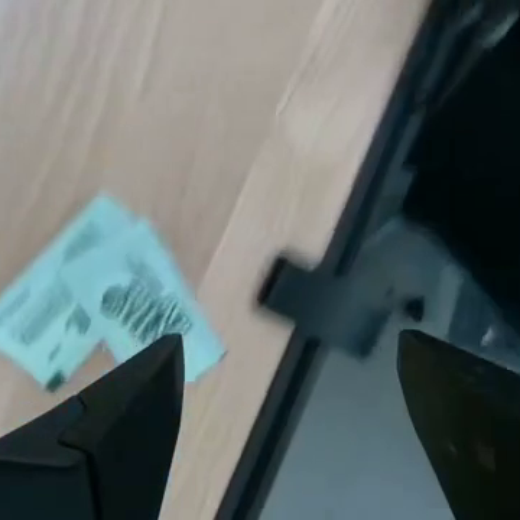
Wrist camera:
Could you estimate how far the paper located at (123, 279) is from the fingertips of the gripper? [millimeters] Leave out the unit.
88
